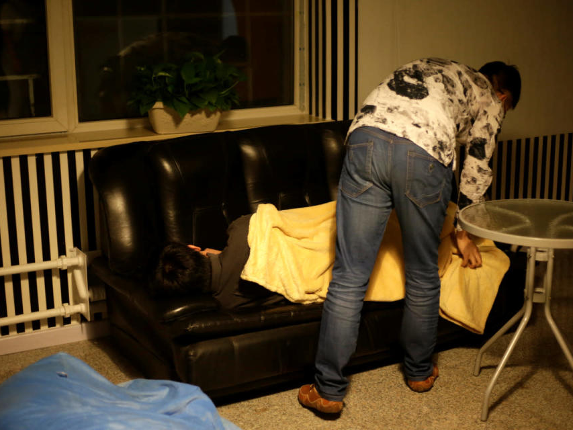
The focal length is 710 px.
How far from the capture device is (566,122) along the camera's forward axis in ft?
14.2

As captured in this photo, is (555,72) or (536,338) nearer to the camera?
(536,338)

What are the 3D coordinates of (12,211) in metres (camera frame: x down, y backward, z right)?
(-0.01, -2.87, -1.09)

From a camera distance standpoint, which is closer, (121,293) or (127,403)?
(127,403)

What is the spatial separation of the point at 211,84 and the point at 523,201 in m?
1.38

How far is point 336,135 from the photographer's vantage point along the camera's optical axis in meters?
3.03

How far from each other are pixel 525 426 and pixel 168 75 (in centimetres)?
193

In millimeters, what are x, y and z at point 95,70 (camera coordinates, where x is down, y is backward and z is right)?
(-637, -3152, -839)

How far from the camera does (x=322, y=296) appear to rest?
2.49 meters

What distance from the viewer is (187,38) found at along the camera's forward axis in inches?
130

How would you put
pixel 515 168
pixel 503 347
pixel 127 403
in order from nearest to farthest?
1. pixel 127 403
2. pixel 503 347
3. pixel 515 168

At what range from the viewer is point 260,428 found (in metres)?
2.31

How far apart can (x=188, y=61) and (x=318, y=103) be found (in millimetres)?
723

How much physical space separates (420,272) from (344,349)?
35 centimetres

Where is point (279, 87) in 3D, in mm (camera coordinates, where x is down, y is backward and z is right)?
(-649, -3627, -34)

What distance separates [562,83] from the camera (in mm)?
4286

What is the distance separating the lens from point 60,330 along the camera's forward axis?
3030mm

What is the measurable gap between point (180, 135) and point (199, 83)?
240 millimetres

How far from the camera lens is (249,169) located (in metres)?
2.81

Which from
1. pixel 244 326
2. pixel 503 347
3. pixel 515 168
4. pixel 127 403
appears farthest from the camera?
pixel 515 168

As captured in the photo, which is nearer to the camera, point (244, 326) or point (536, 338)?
point (244, 326)

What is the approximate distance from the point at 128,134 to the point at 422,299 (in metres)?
1.52

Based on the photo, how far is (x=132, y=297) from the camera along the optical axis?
242 centimetres
